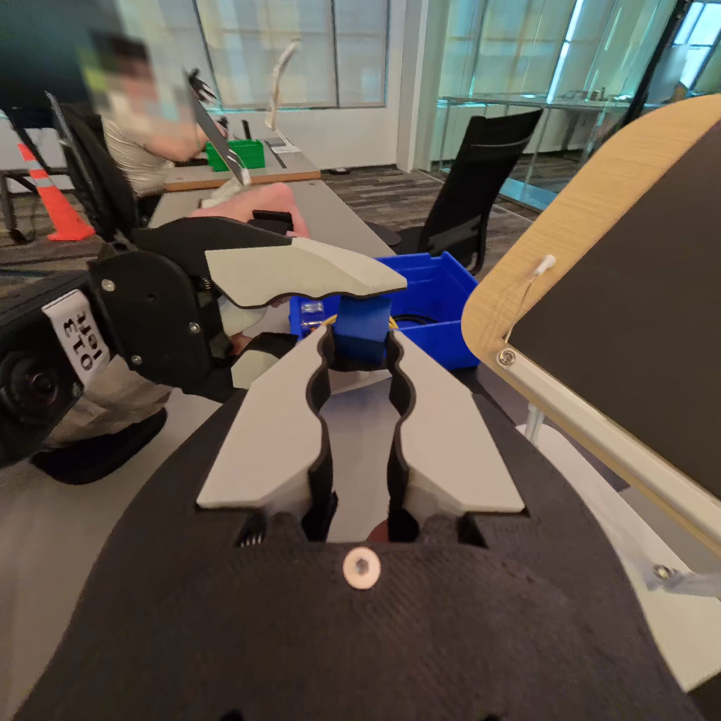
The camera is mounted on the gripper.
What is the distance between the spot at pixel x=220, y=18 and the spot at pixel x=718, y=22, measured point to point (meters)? 5.725 m
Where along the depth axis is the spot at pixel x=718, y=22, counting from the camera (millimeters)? 3537 mm
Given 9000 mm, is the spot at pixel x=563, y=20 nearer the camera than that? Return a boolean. True
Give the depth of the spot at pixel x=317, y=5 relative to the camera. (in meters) 3.490 m
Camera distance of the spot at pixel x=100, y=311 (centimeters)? 15.1 cm
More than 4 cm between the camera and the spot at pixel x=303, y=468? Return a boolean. True
